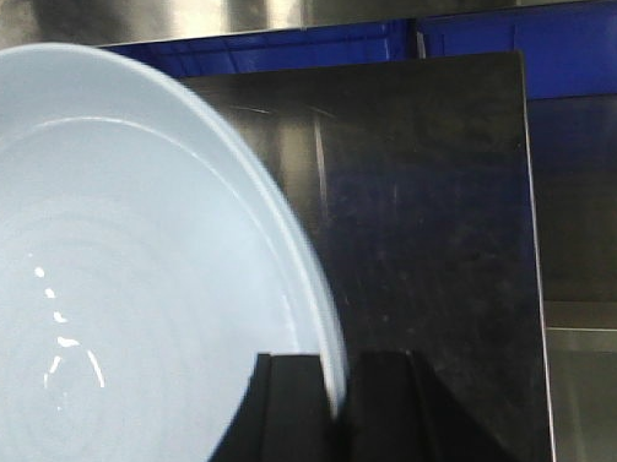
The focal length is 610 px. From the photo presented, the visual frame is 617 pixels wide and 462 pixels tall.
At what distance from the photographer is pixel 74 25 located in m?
0.47

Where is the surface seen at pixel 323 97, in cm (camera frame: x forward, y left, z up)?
(46.2, -1.2, 10.2)

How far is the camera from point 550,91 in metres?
1.00

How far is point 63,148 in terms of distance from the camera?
163 millimetres

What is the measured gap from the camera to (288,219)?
4.80 inches

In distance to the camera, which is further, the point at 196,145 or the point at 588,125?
the point at 588,125

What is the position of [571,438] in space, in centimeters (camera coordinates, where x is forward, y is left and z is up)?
(101.3, -44.4, -35.1)

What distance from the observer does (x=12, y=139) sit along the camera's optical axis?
0.549 feet

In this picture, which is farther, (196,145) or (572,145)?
(572,145)

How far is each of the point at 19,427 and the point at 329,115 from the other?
0.33 metres

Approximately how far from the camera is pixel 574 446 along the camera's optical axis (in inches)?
39.69

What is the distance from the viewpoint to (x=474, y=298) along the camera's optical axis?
1.059 feet

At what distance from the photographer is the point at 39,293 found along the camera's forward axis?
6.71 inches

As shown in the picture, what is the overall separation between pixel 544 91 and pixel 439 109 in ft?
2.22

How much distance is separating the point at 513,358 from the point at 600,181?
0.69 meters

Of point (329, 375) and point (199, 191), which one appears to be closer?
point (329, 375)

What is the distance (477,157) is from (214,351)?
0.28 m

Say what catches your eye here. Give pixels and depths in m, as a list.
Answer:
- plates (106, 300): 0.163 m
